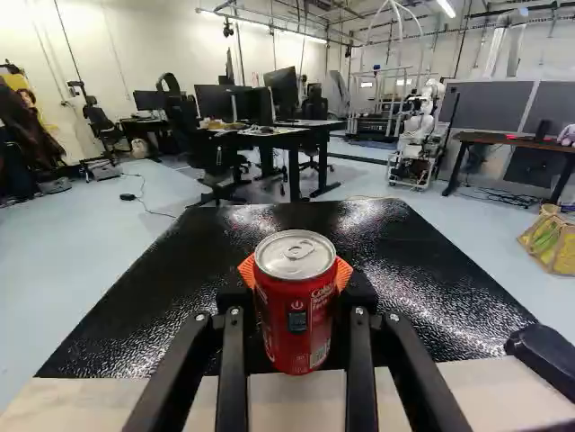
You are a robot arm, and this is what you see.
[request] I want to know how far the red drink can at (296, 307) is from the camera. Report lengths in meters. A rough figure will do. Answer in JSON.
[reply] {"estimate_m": 0.13}
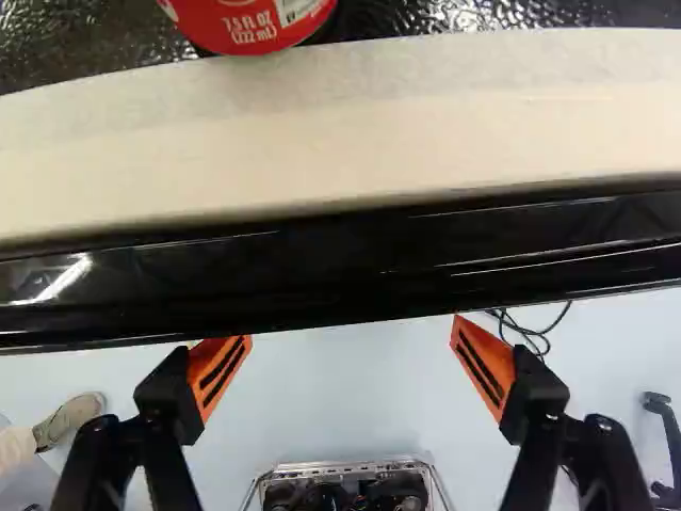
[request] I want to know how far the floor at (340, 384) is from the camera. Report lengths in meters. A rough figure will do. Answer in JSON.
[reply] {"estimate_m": 0.85}
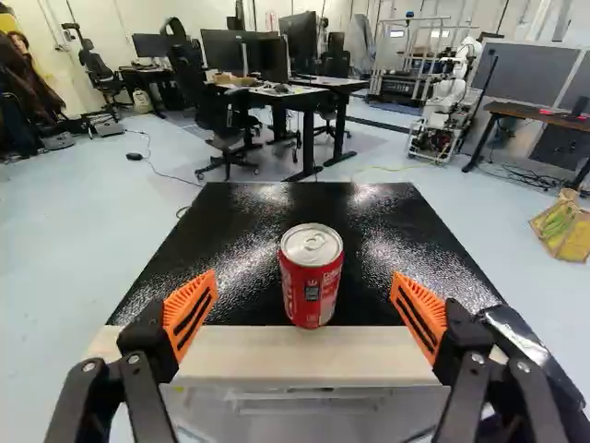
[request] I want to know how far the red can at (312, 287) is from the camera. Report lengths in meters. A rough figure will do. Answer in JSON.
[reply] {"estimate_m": 0.19}
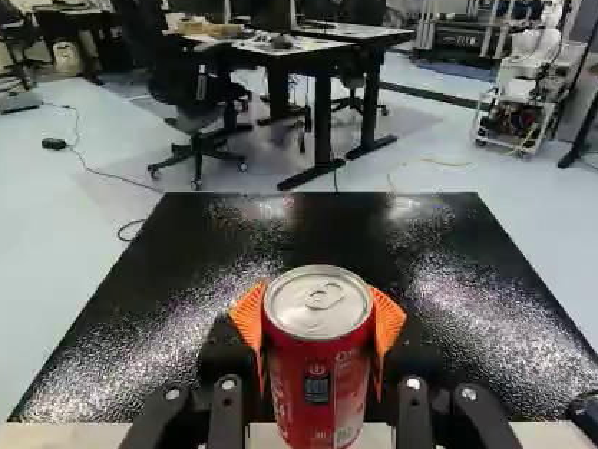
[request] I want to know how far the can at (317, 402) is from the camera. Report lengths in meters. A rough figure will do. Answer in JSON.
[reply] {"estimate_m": 0.17}
